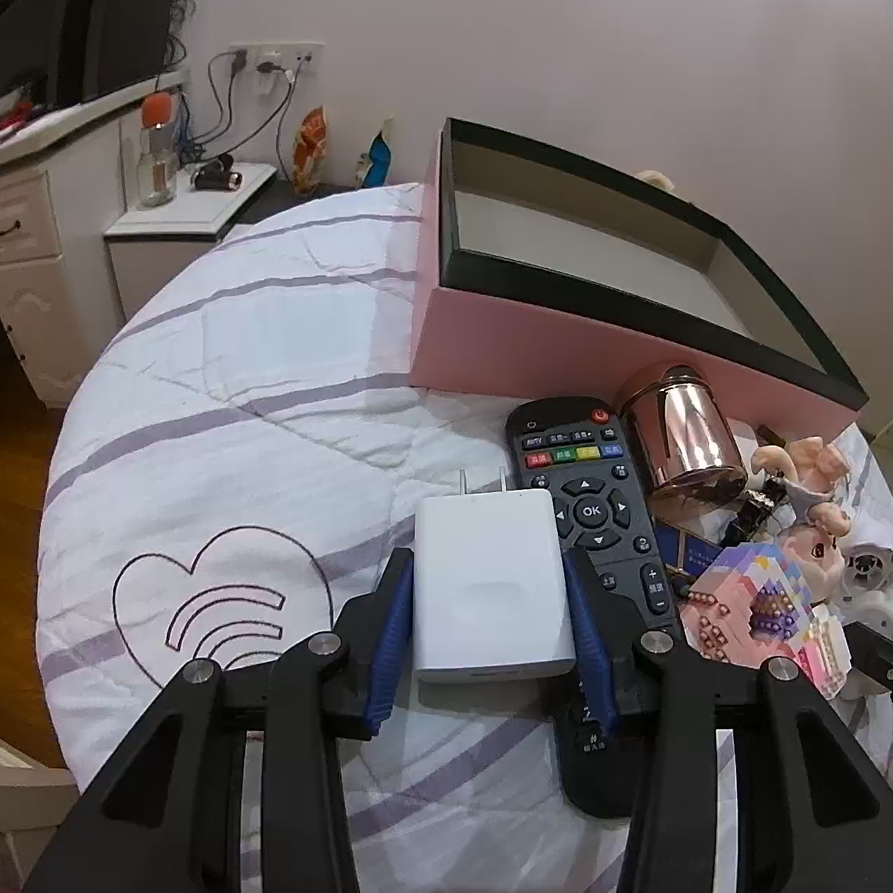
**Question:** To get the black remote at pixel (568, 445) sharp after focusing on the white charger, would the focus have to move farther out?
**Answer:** yes

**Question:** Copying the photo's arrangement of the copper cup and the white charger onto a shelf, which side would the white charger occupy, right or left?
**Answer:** left

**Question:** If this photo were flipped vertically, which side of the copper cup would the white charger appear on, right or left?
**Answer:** left

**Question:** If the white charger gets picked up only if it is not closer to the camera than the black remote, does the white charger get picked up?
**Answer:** no

